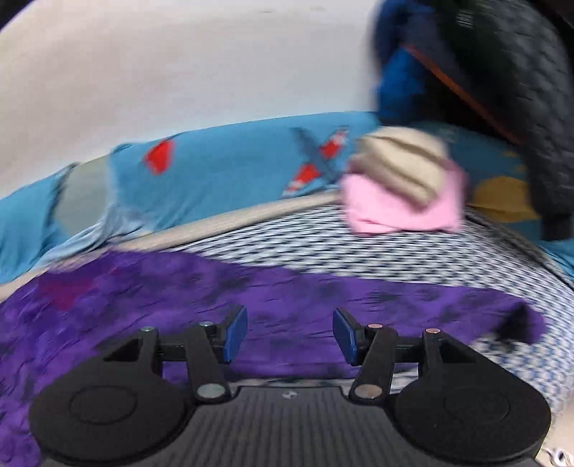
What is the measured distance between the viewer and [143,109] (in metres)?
0.416

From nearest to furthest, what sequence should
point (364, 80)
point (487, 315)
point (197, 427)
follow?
point (197, 427)
point (487, 315)
point (364, 80)

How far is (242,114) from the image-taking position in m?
0.503

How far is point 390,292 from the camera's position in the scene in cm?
29.7

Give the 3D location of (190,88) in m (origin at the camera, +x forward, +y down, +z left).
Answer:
(0.437, -0.316, 0.193)

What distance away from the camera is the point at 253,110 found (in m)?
0.508

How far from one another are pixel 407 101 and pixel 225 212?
439 millimetres

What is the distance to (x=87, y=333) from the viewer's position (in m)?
0.255

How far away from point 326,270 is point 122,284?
0.934ft

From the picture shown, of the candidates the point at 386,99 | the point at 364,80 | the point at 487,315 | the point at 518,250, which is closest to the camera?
the point at 487,315

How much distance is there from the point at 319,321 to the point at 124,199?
1.215ft

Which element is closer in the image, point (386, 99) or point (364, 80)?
point (386, 99)

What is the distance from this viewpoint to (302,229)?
0.431 meters

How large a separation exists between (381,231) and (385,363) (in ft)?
1.174

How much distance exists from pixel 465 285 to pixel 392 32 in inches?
23.09

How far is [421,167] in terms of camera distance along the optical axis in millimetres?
391

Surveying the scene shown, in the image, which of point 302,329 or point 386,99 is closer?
point 302,329

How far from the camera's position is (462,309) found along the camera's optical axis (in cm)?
25.8

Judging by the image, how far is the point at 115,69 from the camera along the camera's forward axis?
0.350m

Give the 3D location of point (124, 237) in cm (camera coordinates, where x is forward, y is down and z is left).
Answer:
(39.9, -1.8, 28.1)

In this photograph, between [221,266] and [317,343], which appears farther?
[221,266]

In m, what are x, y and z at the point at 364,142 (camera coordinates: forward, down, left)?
(0.461, -0.199, -0.143)

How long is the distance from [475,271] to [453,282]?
5.2cm
